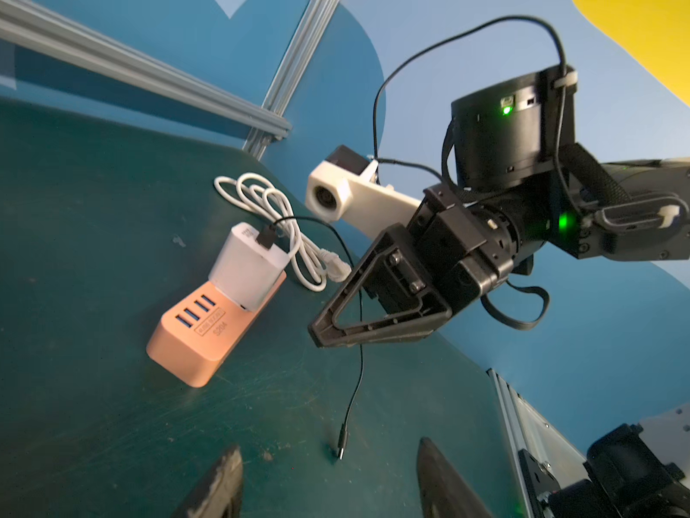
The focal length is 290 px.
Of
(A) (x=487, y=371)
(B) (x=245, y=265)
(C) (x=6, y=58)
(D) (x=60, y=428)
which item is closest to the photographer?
(D) (x=60, y=428)

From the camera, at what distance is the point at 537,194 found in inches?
7.64

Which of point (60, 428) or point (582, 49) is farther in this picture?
point (582, 49)

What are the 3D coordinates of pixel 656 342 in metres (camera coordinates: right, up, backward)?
(0.549, -0.138, -0.532)

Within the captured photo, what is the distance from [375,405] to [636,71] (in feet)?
1.928

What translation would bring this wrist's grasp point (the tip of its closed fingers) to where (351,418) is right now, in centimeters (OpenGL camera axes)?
(1.0, -8.4, -17.4)

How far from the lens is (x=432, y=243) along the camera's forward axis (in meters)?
0.168

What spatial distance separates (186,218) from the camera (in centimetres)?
31.9

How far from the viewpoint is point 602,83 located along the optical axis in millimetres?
481

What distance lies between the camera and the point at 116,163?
30.8cm

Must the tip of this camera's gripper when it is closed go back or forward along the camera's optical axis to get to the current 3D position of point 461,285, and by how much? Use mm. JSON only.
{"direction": "forward", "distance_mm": 67}

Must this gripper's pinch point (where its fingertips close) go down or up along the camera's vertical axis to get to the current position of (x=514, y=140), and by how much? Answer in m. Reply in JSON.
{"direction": "up", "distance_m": 0.118}

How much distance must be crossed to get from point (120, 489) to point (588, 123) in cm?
68.3

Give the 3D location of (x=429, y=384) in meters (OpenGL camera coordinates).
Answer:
(0.119, -0.167, -0.405)

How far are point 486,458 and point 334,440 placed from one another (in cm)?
25.0

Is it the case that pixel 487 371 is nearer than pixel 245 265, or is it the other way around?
pixel 245 265

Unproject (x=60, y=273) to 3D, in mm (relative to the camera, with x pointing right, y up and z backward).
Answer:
(-195, -9, -188)

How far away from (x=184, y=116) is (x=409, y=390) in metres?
0.514

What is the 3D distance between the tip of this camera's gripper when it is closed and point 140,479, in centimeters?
12.4

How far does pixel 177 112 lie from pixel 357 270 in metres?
0.447

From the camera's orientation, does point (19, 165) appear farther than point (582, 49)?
No

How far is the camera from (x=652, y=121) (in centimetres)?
47.3

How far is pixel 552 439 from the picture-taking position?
0.547 metres

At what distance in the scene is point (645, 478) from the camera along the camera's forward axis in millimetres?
292

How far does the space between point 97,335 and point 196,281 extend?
94 mm

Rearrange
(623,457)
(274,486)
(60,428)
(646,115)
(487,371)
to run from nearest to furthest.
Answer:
1. (60,428)
2. (274,486)
3. (623,457)
4. (646,115)
5. (487,371)

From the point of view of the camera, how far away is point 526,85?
0.167 meters
